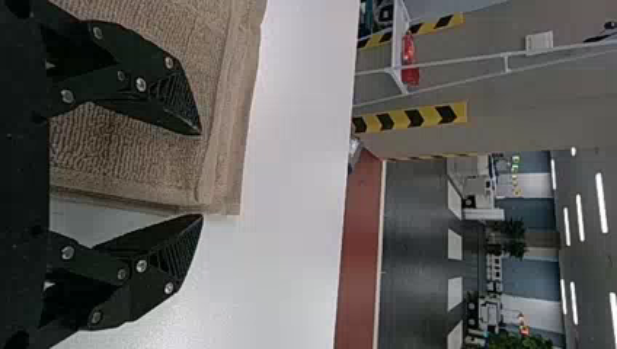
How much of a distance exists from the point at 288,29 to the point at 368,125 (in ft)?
6.28

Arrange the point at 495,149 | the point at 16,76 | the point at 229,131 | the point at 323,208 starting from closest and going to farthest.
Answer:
the point at 16,76
the point at 229,131
the point at 323,208
the point at 495,149

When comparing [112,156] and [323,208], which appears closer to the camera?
[112,156]

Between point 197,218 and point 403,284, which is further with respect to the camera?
point 403,284

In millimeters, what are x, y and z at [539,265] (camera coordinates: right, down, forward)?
(7816, 3194, 10827)

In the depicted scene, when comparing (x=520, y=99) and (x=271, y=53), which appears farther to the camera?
(x=520, y=99)

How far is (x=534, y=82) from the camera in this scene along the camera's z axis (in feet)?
5.48

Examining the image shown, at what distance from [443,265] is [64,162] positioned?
593.5 cm

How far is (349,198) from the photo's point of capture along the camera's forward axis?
2310 mm

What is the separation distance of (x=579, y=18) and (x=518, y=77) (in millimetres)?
399

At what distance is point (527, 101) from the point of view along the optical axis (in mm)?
1679

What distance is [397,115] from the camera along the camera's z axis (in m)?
2.05

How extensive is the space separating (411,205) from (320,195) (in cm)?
363.3

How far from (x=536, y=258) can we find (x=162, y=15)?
13670mm

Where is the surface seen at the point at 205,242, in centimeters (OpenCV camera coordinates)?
(-7.4, 4.8, 21.8)

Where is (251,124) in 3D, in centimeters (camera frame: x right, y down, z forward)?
(-5.1, -4.0, 26.0)

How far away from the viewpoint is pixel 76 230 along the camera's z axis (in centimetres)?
15.3

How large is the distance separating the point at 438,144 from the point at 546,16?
953 mm

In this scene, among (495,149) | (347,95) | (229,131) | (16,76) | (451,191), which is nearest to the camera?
(16,76)

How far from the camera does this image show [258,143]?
0.878 feet

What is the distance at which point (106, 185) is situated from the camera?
0.522 ft

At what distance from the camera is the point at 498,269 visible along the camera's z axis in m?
11.46

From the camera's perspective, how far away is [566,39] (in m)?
1.64
